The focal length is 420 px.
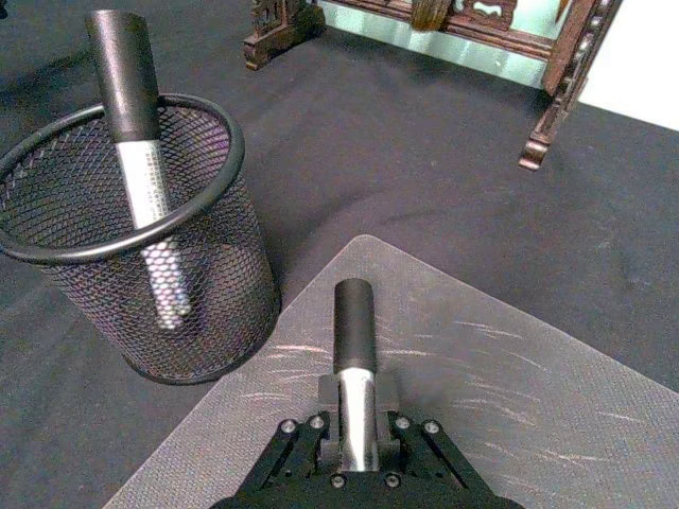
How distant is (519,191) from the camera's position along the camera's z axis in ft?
0.867

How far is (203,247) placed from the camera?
14.2 centimetres

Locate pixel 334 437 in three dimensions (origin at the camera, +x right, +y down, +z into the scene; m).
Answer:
(-0.001, 0.060, 0.138)

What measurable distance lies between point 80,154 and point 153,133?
0.036 metres

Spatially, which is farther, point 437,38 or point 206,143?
point 437,38

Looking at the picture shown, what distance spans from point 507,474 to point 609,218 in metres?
0.167

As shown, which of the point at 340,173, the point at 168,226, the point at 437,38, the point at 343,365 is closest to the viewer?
the point at 168,226

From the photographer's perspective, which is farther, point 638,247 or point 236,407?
point 638,247

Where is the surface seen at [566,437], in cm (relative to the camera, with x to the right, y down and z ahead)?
(9.5, 7.6, 17.1)

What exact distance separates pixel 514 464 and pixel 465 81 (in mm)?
298

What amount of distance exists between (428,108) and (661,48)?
0.155 m

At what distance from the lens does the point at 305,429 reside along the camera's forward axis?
13.4cm

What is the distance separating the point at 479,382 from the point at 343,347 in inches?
2.76

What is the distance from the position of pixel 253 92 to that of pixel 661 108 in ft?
1.015

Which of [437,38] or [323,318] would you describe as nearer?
[323,318]

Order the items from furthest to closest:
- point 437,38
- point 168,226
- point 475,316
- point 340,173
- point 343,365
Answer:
1. point 437,38
2. point 340,173
3. point 475,316
4. point 343,365
5. point 168,226

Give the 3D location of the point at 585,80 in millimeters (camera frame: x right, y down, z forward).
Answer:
(162, -114, 270)

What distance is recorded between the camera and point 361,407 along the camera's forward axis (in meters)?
0.148

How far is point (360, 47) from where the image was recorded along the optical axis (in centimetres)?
39.3

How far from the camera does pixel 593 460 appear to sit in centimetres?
16.6

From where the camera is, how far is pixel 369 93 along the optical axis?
0.342 meters

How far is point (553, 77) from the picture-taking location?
0.265m

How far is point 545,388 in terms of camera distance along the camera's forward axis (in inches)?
7.26
